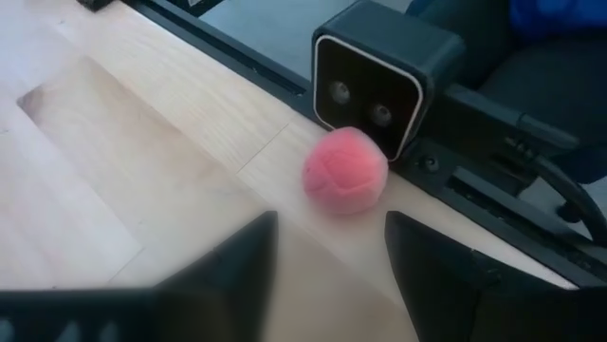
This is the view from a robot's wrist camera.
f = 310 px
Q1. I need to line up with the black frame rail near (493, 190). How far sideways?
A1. 2.6 inches to the right.

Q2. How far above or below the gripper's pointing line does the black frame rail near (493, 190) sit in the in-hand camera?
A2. 0.3 inches up.

